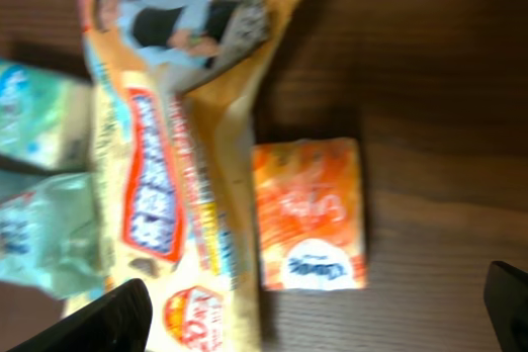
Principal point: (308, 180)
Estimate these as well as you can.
Prompt: Tell me the x, y and z of the orange pack as seen from the camera, in millimeters, with x right, y down, z forward.
Response: [-1, -5, 156]

Prompt: camera frame is x right, y down, z forward. where is the pale teal wipes pouch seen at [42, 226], in millimeters?
Response: [-136, 23, 166]

